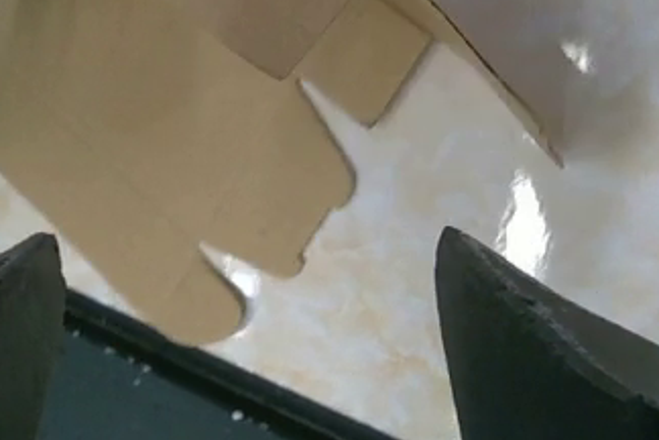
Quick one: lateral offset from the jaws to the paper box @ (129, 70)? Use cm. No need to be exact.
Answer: left 6 centimetres
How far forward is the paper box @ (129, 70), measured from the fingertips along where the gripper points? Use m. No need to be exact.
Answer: 0.19 metres
